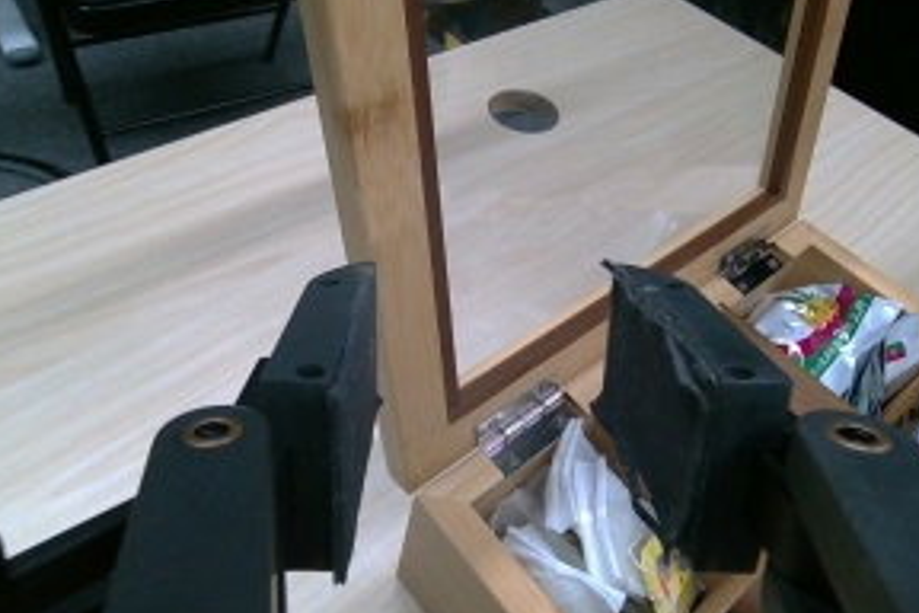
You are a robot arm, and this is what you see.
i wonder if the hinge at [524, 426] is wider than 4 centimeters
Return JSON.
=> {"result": false}
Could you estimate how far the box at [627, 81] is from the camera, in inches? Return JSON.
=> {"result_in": 8.4}
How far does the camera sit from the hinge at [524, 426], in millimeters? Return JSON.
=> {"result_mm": 233}
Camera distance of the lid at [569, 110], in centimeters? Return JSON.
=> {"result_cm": 20.0}
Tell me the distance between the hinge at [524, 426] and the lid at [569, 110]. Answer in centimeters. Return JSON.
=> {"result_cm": 10.3}
